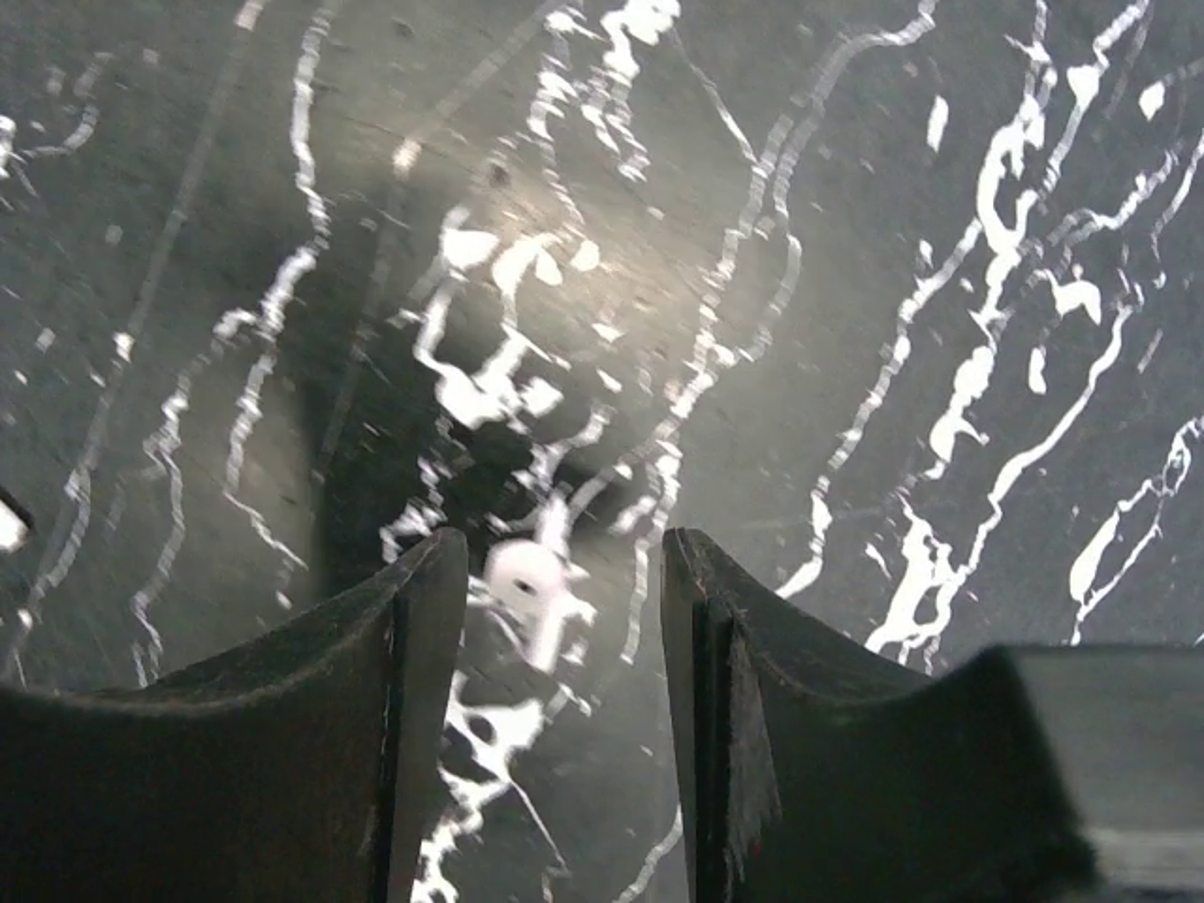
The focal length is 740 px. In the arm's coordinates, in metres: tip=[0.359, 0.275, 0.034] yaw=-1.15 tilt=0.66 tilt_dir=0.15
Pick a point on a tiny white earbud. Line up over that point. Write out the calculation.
Tiny white earbud: at (529, 576)
Where the gripper would land: (548, 513)
Gap right in the image ≈ -0.005 m
Gap up in the image ≈ -0.015 m
Image right, in the arm's axes = (cos(yaw), sin(yaw)) = (cos(-1.15), sin(-1.15)) = (0.408, -0.913)
Image up, in the arm's axes = (-sin(yaw), cos(yaw)) = (0.913, 0.408)
Move = gap right × image right + gap up × image up = -0.005 × (0.408, -0.913) + (-0.015) × (0.913, 0.408) = (-0.016, -0.002) m
Goal = tip + move = (0.359, 0.275) + (-0.016, -0.002) = (0.343, 0.273) m
Distance to move = √((-0.016)² + (-0.002)²) = 0.016 m
Lined up already (within 0.02 m)? 0.016 < 0.02, so yes
